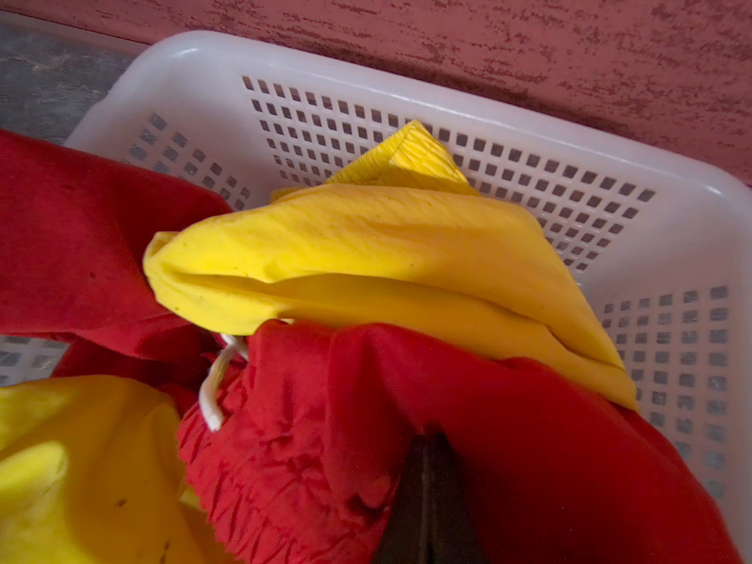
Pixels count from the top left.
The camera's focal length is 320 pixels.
- the pale drawstring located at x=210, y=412 offset left or right of the jaws: 7.0 cm to the left
- side shift to align with the white perforated basket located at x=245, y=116: 11.9 cm to the left
- wrist cam up-down from the tool axis to the white perforated basket: 8.2 cm up
- the pale drawstring forward offset from fingertips along the tool axis: 1.5 cm
